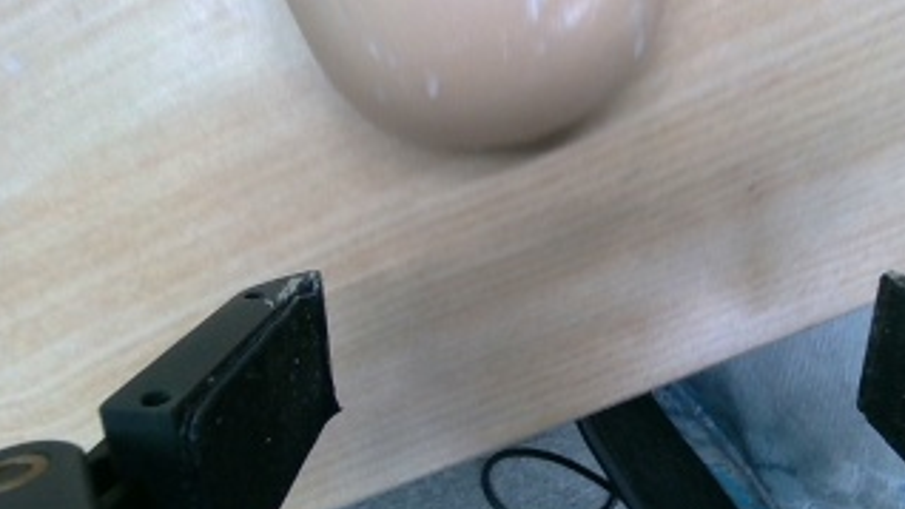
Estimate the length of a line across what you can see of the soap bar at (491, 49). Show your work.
Actual span: about 4.8 cm
Edge pixels: (314, 49), (647, 49)
Apparent span = 647 - 314 = 333 px
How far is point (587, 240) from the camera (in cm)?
11.3
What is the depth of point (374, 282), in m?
0.115
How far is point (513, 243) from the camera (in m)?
0.113
